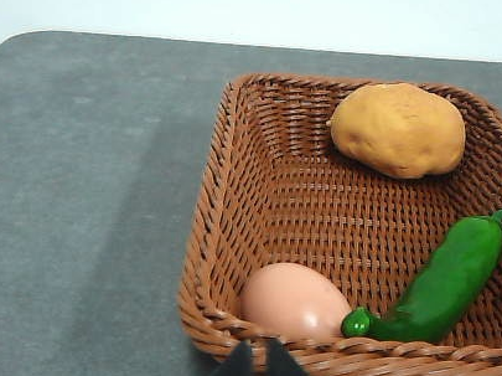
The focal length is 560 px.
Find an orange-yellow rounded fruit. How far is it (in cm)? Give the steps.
Pixel: (400, 129)
Opposite edges: (338, 104), (461, 155)
Size in the image = √((461 - 338)² + (155 - 104)²) = 133 px
Physical size ≈ 9.1 cm
Depth = focal length · physical size / size in the image = 560 · 9.1 / 133 = 38.3 cm
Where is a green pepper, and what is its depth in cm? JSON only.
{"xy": [444, 289], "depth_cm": 26.9}
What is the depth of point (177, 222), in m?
0.37
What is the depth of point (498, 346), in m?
0.28
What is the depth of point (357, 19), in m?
0.70
